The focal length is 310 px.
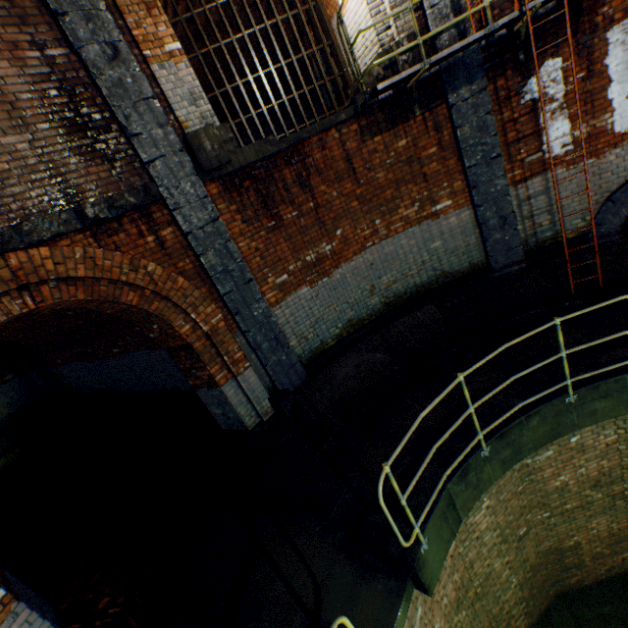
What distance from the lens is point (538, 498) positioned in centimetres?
535

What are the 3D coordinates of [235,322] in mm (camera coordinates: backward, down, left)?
(-5758, 153, 1430)

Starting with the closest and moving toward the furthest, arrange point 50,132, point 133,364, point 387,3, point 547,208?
point 50,132
point 387,3
point 547,208
point 133,364

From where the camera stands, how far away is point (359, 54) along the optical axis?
20.6 ft

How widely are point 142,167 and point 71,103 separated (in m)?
1.08

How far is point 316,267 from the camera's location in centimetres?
652

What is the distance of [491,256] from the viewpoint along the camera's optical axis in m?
6.86

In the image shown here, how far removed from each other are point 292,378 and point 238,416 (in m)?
1.25

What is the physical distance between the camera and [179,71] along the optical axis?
5051mm

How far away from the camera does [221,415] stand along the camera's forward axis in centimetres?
626

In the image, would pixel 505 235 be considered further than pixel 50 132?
Yes

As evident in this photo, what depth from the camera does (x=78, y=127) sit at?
4.36m

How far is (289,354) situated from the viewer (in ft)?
20.6

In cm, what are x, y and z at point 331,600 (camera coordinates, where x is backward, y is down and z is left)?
(-365, 333, -20)

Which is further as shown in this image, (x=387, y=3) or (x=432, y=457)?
(x=387, y=3)

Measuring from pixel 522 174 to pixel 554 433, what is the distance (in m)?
4.91

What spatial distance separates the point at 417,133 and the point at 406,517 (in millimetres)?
6524

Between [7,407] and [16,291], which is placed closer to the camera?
[16,291]

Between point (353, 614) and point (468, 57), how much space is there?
331 inches

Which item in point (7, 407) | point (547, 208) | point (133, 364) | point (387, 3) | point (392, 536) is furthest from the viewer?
point (7, 407)

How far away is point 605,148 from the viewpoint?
5.77 metres

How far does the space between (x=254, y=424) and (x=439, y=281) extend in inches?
202

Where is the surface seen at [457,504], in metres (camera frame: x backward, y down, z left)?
(-4.04, 2.46, -1.85)
